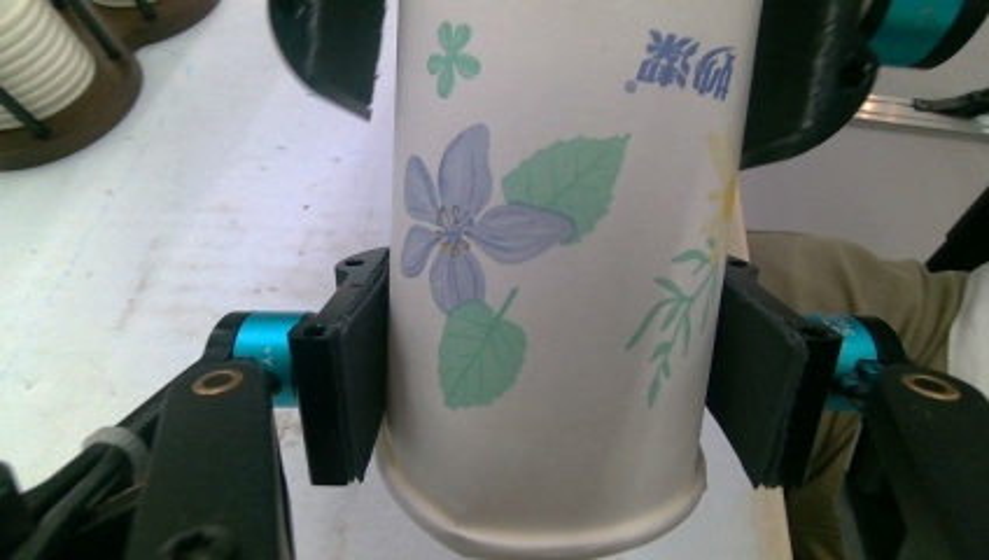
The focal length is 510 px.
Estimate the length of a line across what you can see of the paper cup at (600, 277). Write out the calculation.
Real size ~ 5.1 cm
Edges: (392, 268), (718, 283)
Size in the image = sqrt((718 - 392)**2 + (283 - 268)**2) = 326 px
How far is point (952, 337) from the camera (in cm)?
27.8
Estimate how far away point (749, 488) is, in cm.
17.8
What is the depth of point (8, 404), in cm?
20.4
